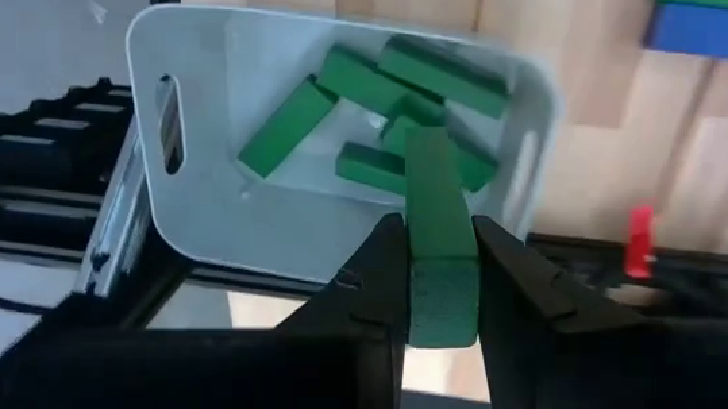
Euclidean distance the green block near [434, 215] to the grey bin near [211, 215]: 211mm
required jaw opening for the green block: 13mm
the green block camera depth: 100mm
